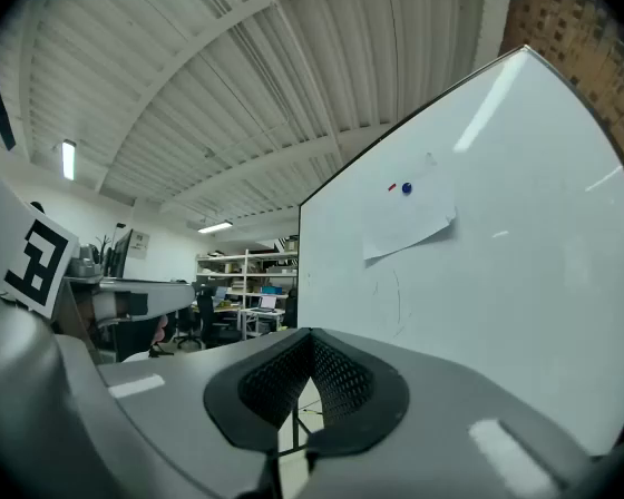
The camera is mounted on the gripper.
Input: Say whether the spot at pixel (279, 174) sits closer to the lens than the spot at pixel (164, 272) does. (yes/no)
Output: yes
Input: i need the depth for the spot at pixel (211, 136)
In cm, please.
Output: 163
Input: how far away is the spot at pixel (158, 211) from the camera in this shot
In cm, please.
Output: 305
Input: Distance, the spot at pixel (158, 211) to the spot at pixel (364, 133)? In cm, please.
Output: 441
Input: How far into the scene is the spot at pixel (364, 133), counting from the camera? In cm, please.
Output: 160
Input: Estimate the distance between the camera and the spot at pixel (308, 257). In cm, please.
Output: 83
